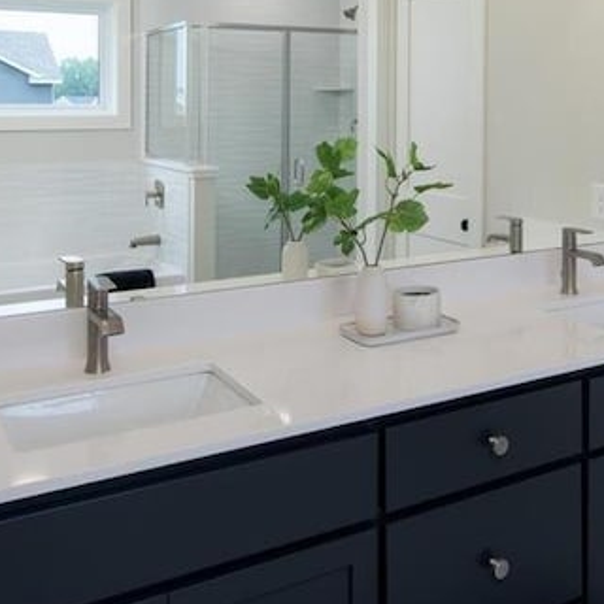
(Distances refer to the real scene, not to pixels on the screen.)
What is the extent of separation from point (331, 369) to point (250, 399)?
20 centimetres

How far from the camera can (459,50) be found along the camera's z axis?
7.34 ft

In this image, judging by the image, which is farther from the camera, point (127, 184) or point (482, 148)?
point (482, 148)

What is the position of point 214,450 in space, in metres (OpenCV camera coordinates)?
(-0.13, 0.22, 1.36)

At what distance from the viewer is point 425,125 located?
2217 mm

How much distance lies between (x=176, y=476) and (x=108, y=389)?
0.40 meters

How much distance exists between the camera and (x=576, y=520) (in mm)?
1766

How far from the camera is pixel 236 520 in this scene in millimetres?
1404

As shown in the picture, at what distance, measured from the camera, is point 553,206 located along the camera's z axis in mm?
2422

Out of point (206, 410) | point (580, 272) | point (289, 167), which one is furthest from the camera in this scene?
point (580, 272)

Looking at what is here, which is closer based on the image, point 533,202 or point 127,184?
point 127,184

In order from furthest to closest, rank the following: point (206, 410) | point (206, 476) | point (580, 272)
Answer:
point (580, 272) > point (206, 410) > point (206, 476)

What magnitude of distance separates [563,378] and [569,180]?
913 millimetres

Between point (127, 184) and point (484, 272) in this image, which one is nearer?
point (127, 184)

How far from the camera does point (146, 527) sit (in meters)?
1.34

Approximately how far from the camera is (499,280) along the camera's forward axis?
2322 mm

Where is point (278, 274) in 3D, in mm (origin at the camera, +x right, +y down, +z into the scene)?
(-52, -66, 2037)

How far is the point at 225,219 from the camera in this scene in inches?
77.8

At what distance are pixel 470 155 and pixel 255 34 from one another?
0.68m

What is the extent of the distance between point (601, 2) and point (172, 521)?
1885 millimetres

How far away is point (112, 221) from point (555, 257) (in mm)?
1221

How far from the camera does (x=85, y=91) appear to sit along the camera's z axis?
1.86m

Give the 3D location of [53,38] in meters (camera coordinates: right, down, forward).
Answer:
(-0.51, -0.54, 1.81)
